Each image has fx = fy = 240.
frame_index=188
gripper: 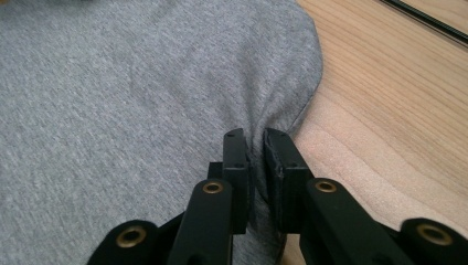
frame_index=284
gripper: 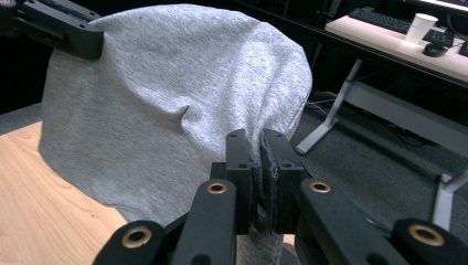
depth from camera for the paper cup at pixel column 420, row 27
around 92.8cm
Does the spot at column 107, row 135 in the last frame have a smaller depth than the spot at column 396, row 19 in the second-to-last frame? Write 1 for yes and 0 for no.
0
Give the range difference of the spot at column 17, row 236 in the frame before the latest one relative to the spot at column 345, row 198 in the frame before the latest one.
around 4.6cm
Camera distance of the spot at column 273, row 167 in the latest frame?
around 8.4cm
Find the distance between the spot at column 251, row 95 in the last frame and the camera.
around 13.1cm
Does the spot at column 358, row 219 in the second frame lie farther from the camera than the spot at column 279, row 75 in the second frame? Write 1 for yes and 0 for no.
0
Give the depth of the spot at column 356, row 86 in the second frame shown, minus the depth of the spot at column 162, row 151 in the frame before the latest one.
134.4cm
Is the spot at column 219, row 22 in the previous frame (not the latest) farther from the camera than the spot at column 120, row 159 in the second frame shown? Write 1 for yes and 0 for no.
0
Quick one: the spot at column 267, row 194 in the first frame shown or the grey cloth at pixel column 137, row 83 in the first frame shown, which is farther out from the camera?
the grey cloth at pixel column 137, row 83 in the first frame shown
